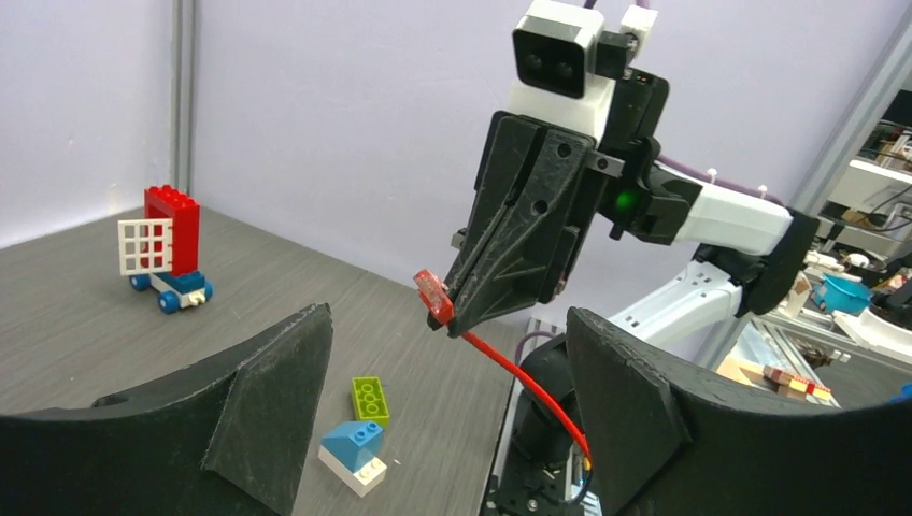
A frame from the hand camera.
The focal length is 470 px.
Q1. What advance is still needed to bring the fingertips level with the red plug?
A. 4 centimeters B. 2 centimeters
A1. A

